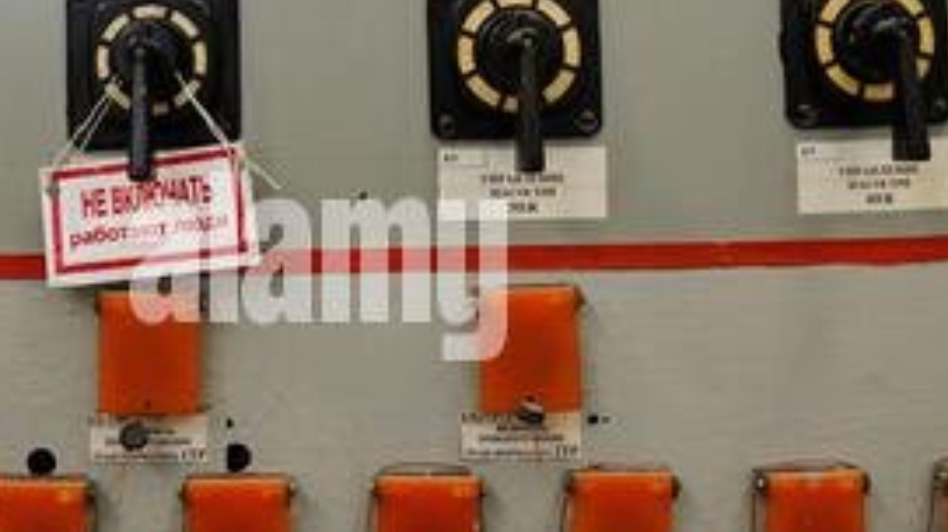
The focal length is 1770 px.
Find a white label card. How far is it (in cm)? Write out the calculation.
Position in the image: (148, 218)
Endpoints: (43, 229), (253, 208)
Span in the image = sqrt((253 - 43)^2 + (229 - 208)^2) = 211 px
Actual span ≈ 10.1 cm
Distance from the camera = focal length * actual span / span in the image = 1770 * 10.1 / 211 = 84.7 cm
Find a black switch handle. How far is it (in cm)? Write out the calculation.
Position in the image: (907, 92)
Endpoints: (900, 19), (914, 159)
Span in the image = sqrt((914 - 900)^2 + (159 - 19)^2) = 141 px
Actual span ≈ 6.4 cm
Distance from the camera = focal length * actual span / span in the image = 1770 * 6.4 / 141 = 80.3 cm
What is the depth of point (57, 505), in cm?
83.1
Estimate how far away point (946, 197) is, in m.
0.850
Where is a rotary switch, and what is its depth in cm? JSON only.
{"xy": [155, 64], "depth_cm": 82.4}
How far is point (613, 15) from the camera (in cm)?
84.8
